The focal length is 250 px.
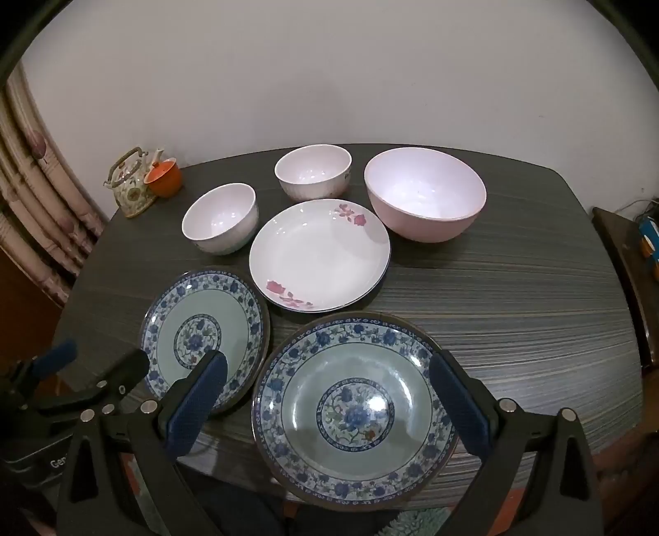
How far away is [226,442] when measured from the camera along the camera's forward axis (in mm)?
210

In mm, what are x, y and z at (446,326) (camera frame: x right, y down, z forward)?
(126, 49, 250)

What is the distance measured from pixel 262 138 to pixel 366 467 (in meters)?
0.582

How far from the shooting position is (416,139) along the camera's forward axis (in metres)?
0.437

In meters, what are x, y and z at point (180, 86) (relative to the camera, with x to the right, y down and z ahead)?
(-0.317, -0.414, 0.355)

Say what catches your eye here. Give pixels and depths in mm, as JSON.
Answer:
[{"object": "larger pink bowl", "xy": [424, 193], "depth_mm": 323}, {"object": "dark wood-grain table", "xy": [515, 321], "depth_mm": 238}]

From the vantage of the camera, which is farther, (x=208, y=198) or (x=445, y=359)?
(x=208, y=198)

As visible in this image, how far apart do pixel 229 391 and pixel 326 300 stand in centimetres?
14.1

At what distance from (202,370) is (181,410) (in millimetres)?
22

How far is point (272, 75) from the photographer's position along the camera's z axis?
0.355m

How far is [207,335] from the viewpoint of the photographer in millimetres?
272

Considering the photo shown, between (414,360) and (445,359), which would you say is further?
(414,360)

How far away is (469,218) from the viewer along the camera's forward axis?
225 millimetres

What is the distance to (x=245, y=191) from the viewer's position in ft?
1.086

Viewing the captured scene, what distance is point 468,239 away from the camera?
12.03 inches

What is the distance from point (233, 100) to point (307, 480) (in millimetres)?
611

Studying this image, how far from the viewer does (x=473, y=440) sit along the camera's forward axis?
0.201 feet

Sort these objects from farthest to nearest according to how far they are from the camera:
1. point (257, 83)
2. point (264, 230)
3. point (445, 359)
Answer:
1. point (257, 83)
2. point (264, 230)
3. point (445, 359)
